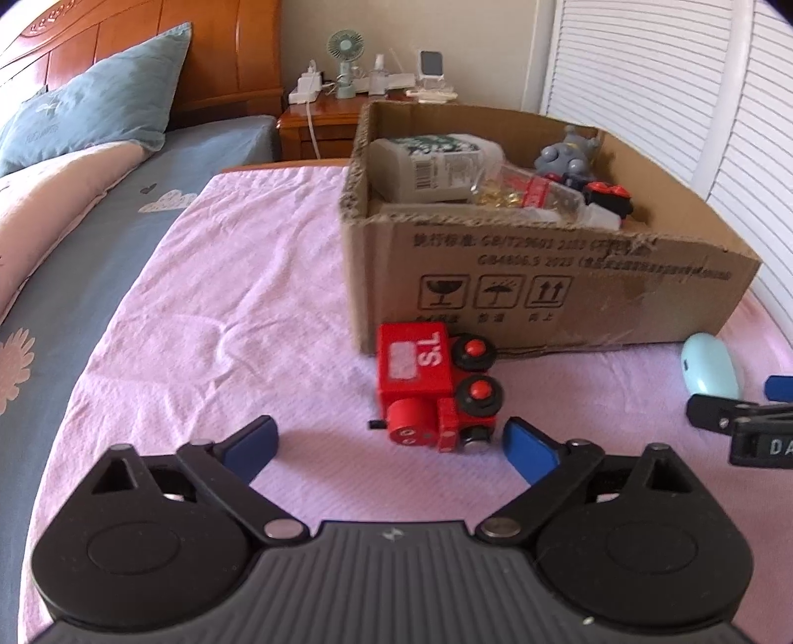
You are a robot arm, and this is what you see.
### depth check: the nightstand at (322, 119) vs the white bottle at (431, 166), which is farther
nightstand

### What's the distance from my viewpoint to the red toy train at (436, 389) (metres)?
0.138

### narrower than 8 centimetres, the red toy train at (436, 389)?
Yes.

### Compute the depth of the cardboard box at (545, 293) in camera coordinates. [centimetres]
15.3

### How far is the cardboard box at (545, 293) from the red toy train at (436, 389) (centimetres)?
6.6

